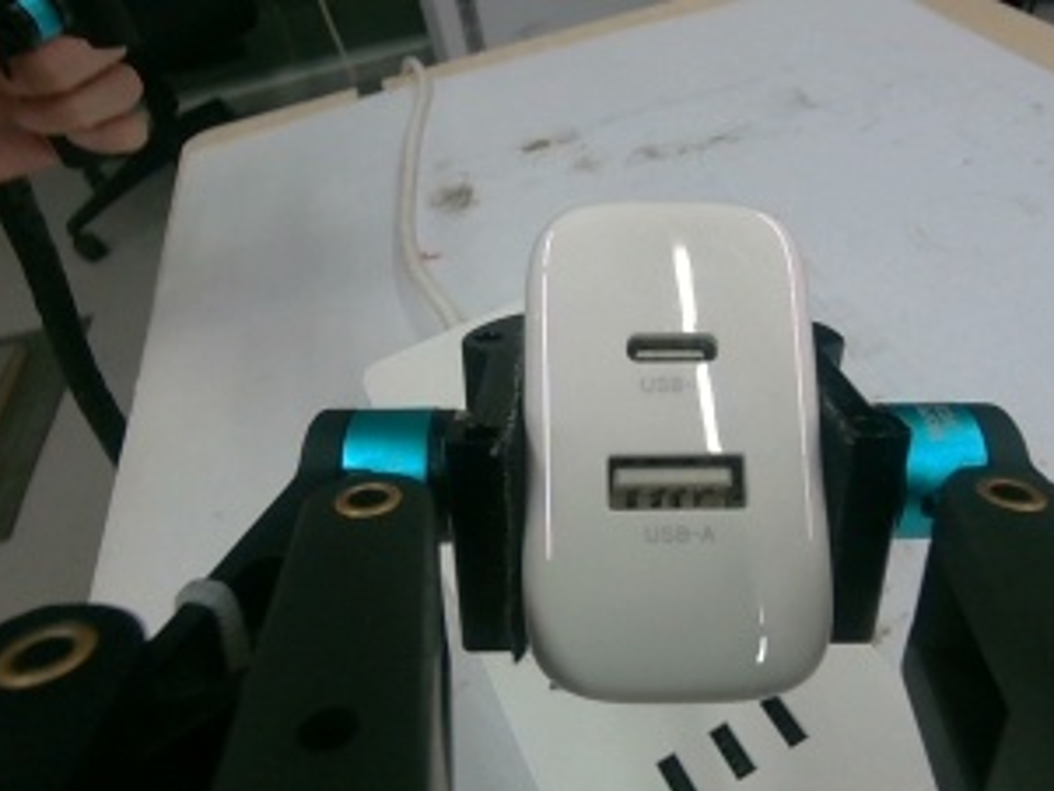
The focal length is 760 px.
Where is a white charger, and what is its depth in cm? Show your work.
Location: (674, 530)
Opposite edges: (530, 453), (817, 453)
Span in pixels = 817 - 530 = 287 px
Physical span ≈ 3.4 cm
Distance = focal length · physical span / span in pixels = 760 · 3.4 / 287 = 9.0 cm
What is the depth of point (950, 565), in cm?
7.3
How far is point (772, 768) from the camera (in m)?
0.168
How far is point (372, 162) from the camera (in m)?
0.474
